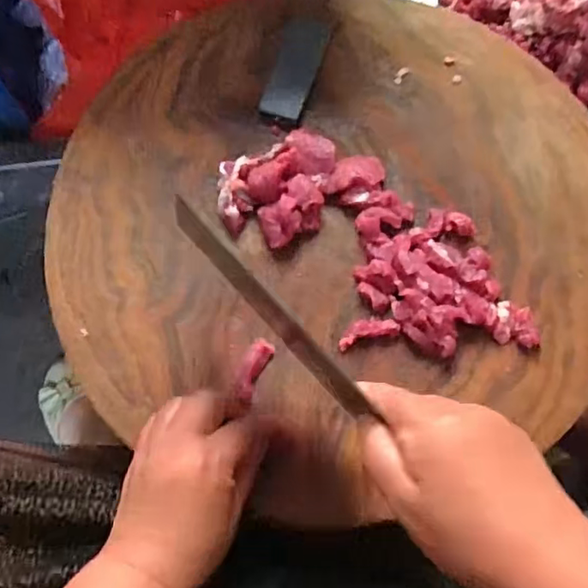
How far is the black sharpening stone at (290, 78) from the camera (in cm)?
51.0
